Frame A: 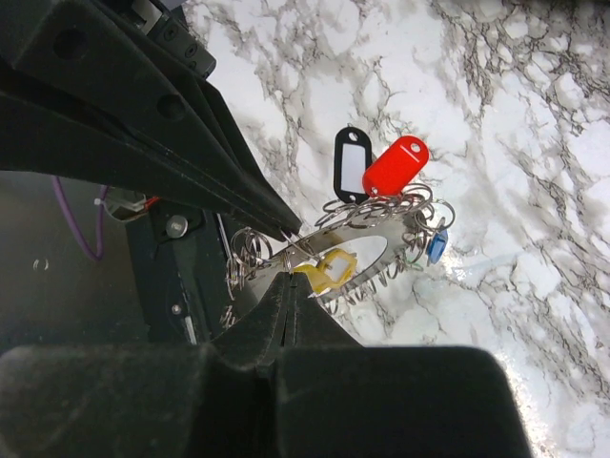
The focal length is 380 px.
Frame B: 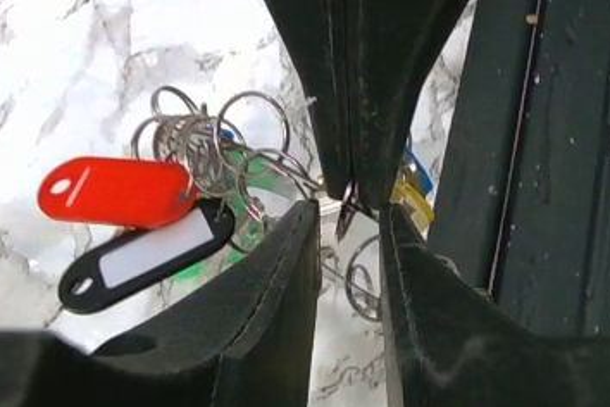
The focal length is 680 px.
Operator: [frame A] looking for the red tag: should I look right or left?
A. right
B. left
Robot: A
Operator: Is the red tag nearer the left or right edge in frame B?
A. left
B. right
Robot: A
